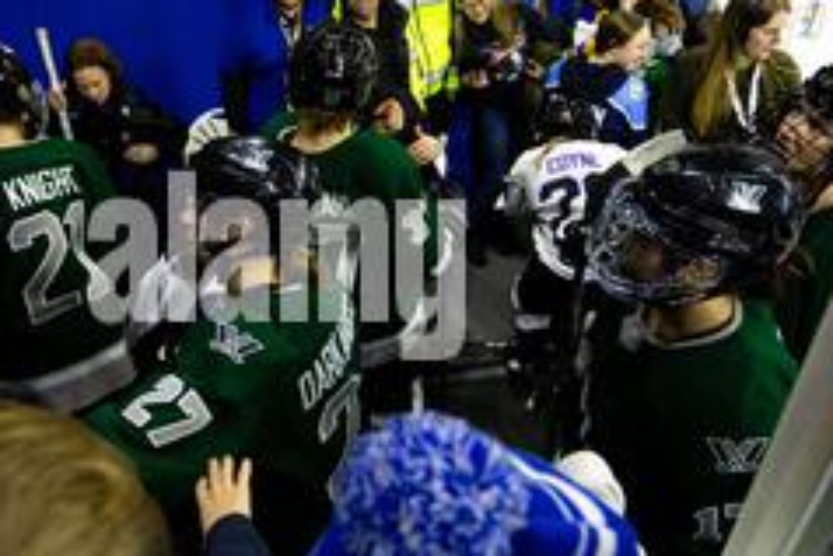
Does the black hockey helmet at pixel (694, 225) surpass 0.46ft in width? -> Yes.
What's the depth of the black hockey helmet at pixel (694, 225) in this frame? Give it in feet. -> 4.3
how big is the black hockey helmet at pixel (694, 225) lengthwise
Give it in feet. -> 0.9
